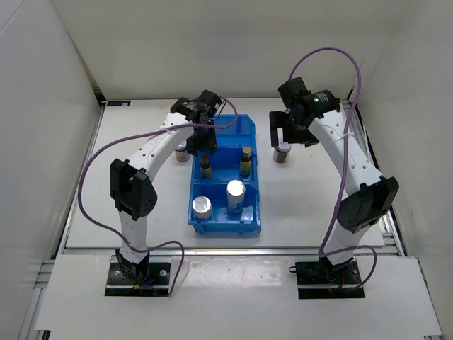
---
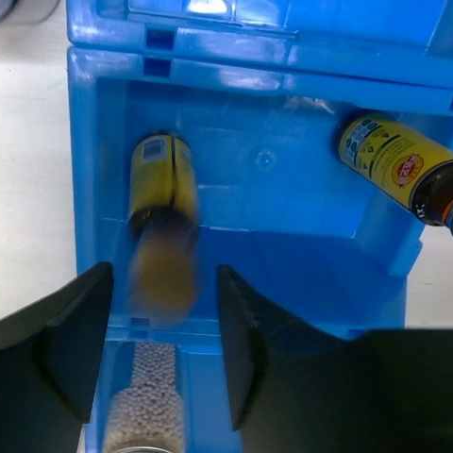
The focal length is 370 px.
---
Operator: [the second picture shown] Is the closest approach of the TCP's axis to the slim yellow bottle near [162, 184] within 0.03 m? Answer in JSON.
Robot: {"value": true}
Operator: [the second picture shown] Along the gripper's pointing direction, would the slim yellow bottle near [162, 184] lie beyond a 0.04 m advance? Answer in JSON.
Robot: {"value": true}
